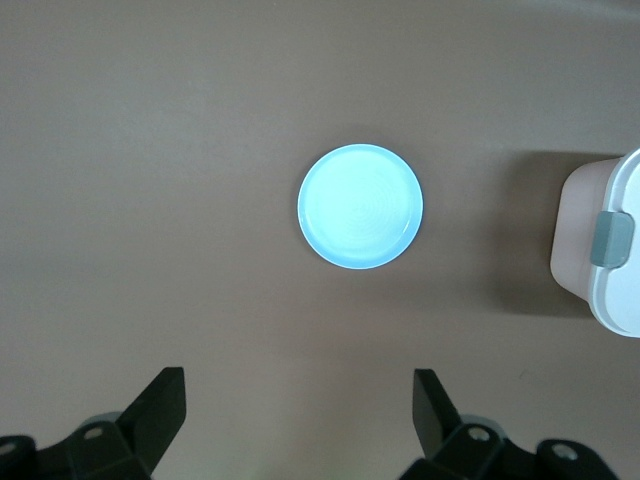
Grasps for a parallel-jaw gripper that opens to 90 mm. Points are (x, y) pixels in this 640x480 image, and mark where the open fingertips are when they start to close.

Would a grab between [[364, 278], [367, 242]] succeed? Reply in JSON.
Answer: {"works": true}

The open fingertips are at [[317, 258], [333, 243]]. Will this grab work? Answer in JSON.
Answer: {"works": true}

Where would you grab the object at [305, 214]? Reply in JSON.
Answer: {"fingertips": [[391, 214], [429, 229]]}

